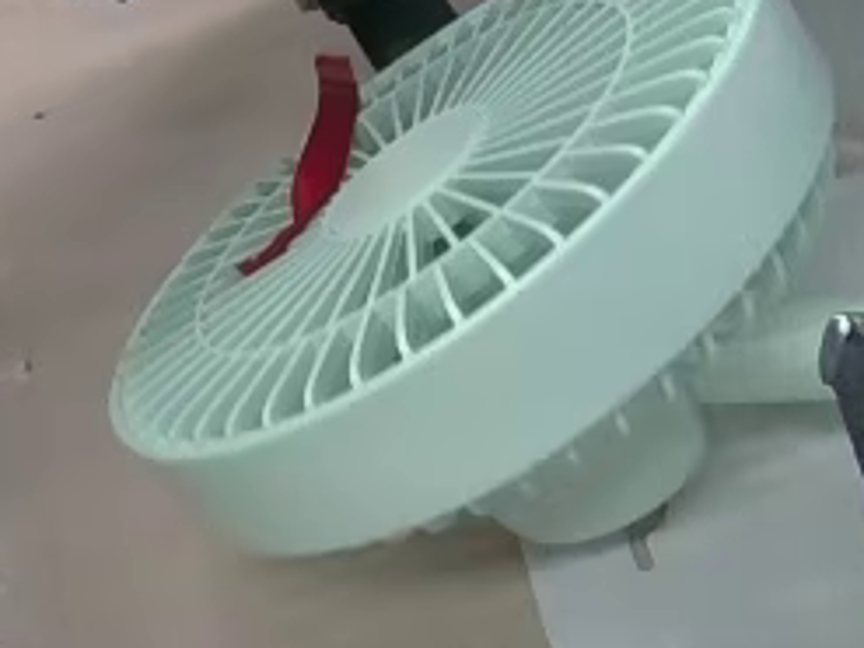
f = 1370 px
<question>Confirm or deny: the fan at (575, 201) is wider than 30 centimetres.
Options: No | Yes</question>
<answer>No</answer>
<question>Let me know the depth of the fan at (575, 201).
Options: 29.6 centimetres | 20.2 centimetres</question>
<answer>20.2 centimetres</answer>
